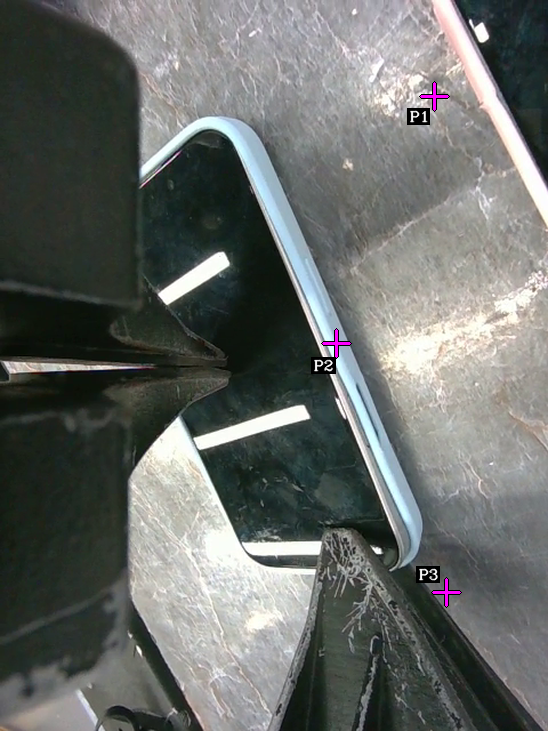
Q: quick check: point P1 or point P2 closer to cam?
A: point P1
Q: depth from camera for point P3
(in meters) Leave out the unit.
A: 0.153
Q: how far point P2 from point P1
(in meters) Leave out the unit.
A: 0.066
